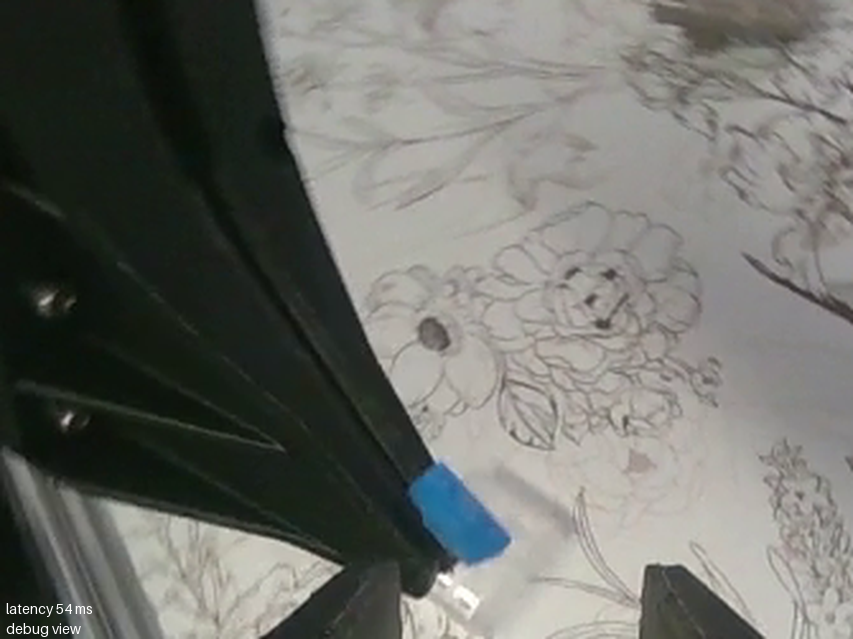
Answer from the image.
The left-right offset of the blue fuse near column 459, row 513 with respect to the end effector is 7 mm left.
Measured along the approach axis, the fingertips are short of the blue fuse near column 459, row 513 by 25 mm.
